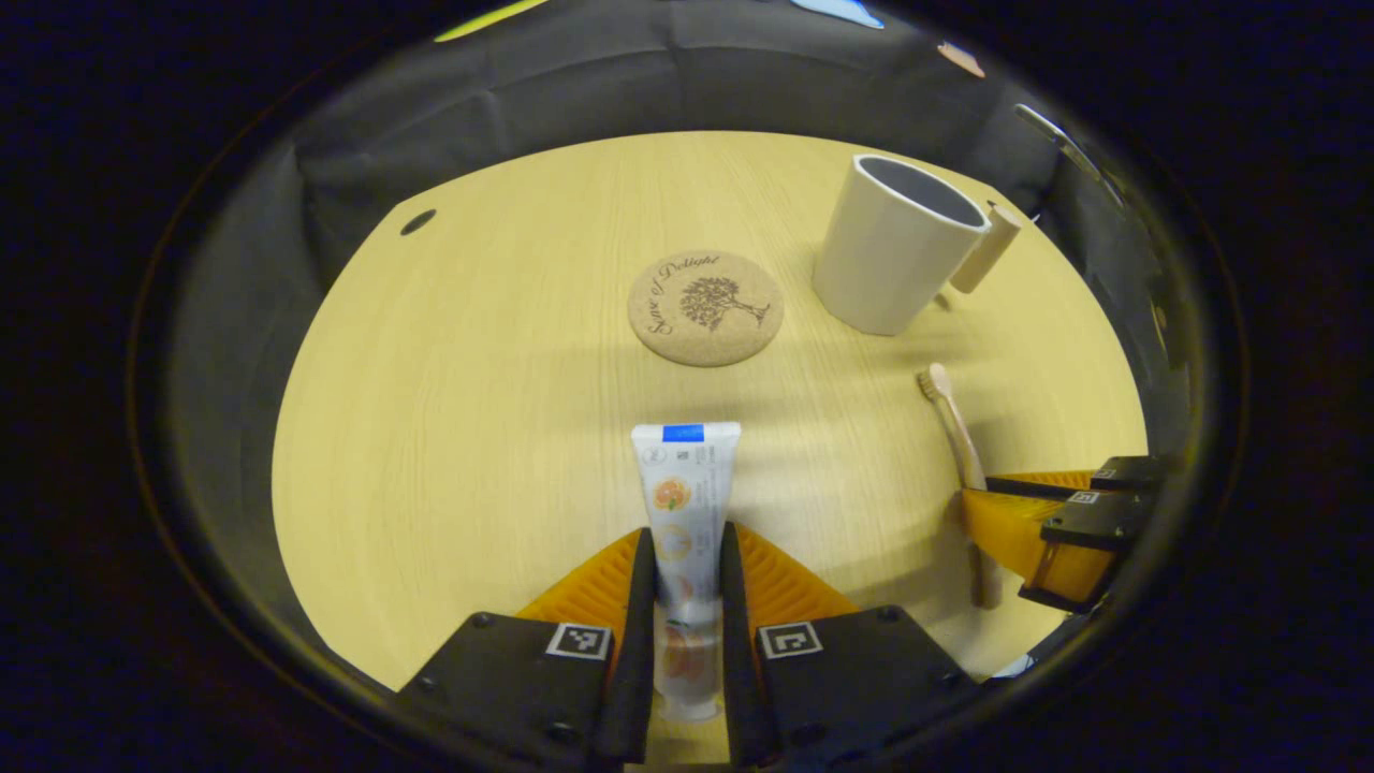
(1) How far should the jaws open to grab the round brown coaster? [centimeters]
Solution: 9.8
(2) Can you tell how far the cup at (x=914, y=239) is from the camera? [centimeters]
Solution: 12.2
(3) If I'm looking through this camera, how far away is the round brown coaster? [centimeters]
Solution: 21.2
